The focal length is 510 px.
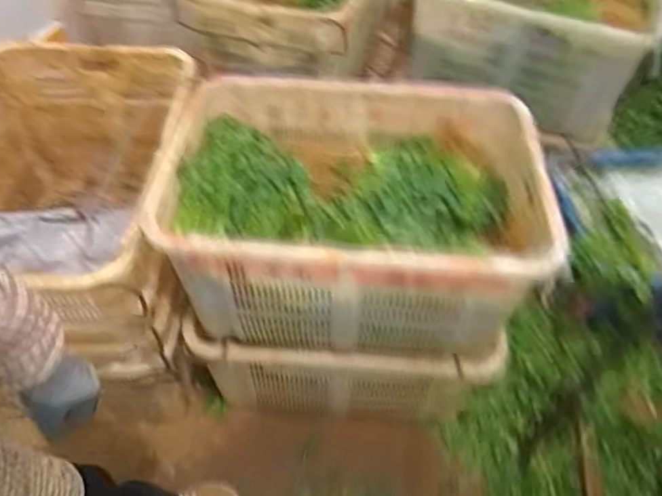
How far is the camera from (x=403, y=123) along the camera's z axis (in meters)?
1.155

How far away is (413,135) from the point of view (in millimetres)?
1169

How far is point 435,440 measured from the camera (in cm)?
132.0

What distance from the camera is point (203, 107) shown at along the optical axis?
1.175 m

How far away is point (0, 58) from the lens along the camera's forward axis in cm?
122.8

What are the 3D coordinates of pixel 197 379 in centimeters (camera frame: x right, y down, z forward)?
(-37.7, 37.3, 144.2)

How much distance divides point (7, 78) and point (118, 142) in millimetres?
304

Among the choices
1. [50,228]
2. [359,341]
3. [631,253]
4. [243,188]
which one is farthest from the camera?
[631,253]

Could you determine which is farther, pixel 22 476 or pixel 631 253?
pixel 631 253

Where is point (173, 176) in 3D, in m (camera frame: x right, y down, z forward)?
(-0.288, -0.131, 0.936)

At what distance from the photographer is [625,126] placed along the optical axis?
231.7cm

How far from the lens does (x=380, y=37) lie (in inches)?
78.47

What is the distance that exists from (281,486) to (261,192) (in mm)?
767

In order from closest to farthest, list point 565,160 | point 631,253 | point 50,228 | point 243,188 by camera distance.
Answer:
point 243,188 → point 50,228 → point 631,253 → point 565,160

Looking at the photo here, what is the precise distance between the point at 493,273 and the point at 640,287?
0.688 meters

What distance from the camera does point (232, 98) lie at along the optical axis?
3.764ft

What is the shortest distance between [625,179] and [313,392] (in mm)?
1174

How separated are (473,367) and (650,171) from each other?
100.9 cm

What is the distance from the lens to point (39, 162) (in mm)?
1362

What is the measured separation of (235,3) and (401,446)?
1.253m

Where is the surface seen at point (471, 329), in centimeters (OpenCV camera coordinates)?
(27.8, 16.2, 100.8)

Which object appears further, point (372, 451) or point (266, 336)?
point (372, 451)

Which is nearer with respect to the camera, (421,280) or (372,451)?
(421,280)
